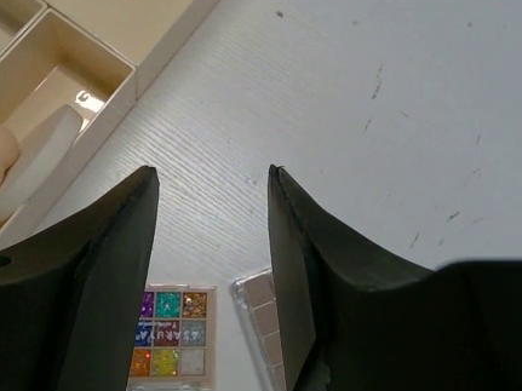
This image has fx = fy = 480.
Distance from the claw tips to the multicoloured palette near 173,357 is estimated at 23.7 centimeters.
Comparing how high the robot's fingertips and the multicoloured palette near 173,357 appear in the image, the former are higher.
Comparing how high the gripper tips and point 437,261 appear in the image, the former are higher.
